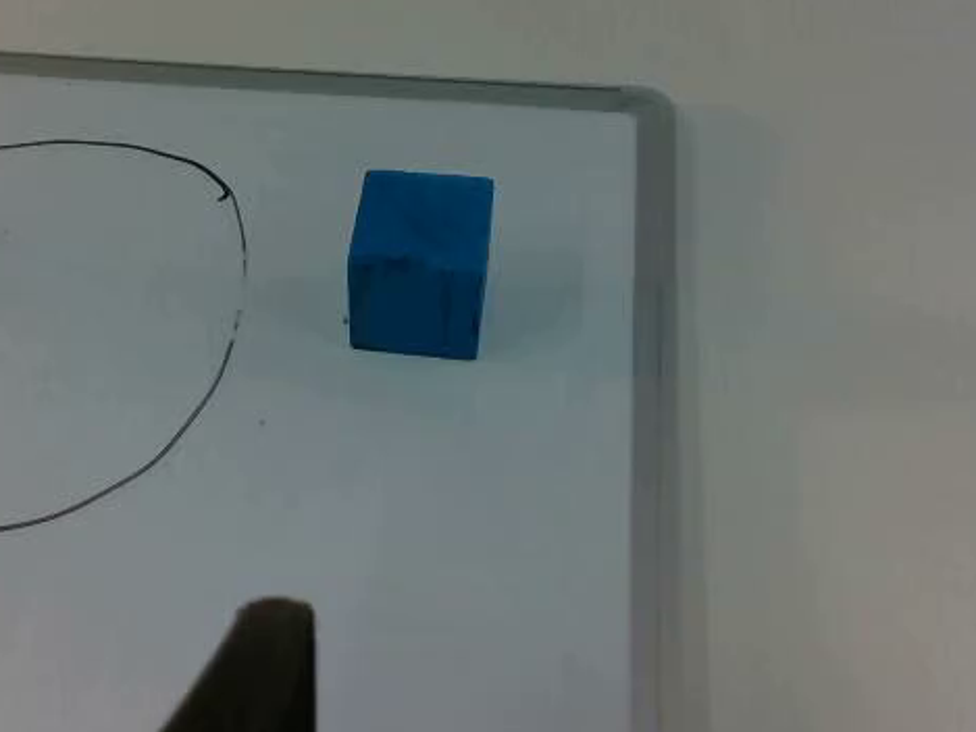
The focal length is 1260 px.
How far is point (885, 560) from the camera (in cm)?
42.0
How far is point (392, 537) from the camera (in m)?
0.428
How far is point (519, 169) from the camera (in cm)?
54.8
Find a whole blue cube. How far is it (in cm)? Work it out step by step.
Location: (419, 256)
Endpoints: (409, 352), (426, 174)
Size in the image = √((426 - 409)² + (352 - 174)²) = 179 px
Actual size ≈ 6.7 cm
Depth = focal length · actual size / size in the image = 1260 · 6.7 / 179 = 47.2 cm
